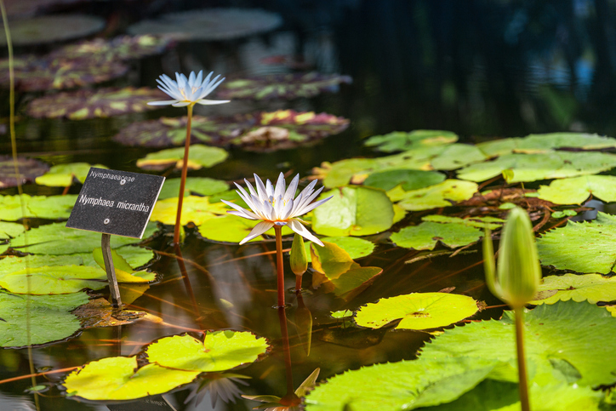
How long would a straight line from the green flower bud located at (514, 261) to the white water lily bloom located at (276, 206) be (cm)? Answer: That's roughly 32 centimeters.
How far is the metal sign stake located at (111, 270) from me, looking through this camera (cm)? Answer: I'd estimate 88 centimeters.
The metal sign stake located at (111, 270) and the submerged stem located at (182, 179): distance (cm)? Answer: Roughly 18 centimeters.
